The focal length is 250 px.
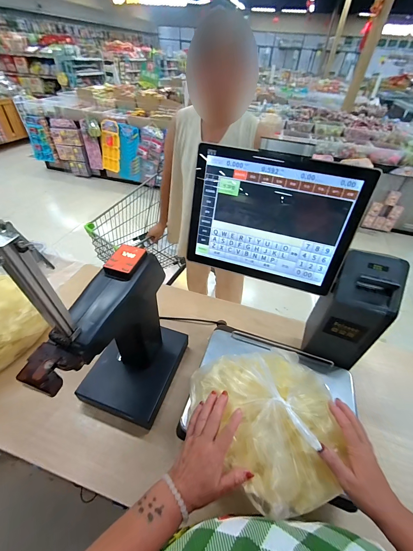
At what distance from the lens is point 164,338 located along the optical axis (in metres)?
0.70

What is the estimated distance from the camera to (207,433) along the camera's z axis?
39.2 centimetres

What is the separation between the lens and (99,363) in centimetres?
64.0

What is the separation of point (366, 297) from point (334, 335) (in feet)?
0.39

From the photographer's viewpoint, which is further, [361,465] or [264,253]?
[264,253]

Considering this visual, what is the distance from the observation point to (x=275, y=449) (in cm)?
37.7

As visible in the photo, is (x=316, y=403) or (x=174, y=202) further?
(x=174, y=202)

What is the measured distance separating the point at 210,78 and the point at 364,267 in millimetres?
767

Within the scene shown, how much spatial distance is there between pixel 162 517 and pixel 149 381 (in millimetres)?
315

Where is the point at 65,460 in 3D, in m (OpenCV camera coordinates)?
(-0.292, 0.383, 0.510)

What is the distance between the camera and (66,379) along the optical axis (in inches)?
25.25

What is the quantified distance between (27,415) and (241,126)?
1088 mm

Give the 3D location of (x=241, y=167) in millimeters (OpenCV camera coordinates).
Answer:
(72, -226, 511)

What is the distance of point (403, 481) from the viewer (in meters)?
0.52

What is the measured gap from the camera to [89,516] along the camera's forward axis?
81.6 cm

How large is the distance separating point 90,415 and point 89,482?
0.14 m

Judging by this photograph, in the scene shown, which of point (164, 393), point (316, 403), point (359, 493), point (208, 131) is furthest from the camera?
point (208, 131)

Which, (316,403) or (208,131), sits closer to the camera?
(316,403)

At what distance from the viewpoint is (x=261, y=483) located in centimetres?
36.4

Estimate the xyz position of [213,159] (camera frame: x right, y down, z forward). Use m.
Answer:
(0.014, -0.247, 0.519)

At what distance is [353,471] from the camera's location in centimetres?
36.0

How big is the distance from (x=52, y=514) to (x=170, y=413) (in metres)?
0.66

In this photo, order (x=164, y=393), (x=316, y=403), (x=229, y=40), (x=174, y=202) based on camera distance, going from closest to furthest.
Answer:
(x=316, y=403) < (x=164, y=393) < (x=229, y=40) < (x=174, y=202)
